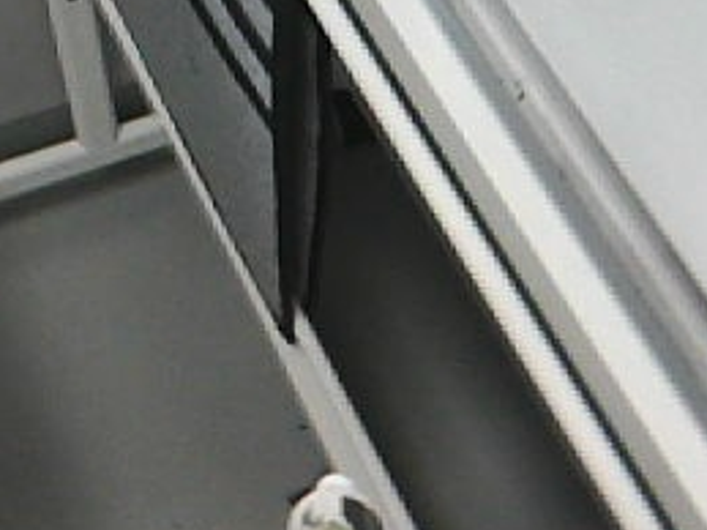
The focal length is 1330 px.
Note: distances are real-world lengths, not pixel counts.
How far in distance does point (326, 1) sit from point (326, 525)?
15.34 inches

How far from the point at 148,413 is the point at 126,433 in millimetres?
28

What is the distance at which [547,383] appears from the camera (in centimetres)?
42.3

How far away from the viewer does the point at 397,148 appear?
1.582 ft

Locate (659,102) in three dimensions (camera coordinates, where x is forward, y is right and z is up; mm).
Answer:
(304, 69, 36)

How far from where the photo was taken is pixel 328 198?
62.5cm

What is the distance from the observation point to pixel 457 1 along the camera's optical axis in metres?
0.380

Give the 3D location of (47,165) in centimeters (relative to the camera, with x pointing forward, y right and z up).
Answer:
(132.7, -30.0, 9.7)

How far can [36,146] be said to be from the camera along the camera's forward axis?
1316mm

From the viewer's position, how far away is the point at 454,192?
45.5 cm

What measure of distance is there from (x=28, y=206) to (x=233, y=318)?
25.0cm

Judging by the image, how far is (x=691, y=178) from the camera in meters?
0.302

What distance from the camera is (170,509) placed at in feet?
3.934

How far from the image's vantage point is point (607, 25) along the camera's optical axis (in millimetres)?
315

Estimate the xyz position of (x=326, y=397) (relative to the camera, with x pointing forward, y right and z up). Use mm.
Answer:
(744, -15, -74)
